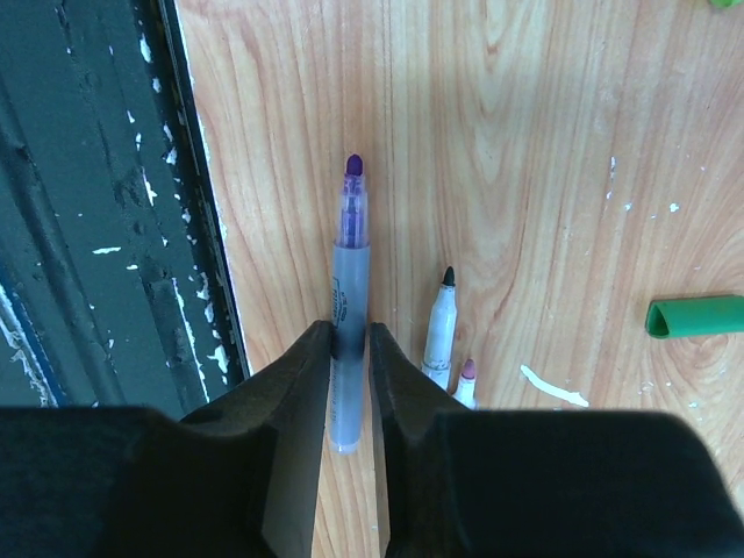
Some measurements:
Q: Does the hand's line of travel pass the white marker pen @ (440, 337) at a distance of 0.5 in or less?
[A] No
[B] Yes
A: A
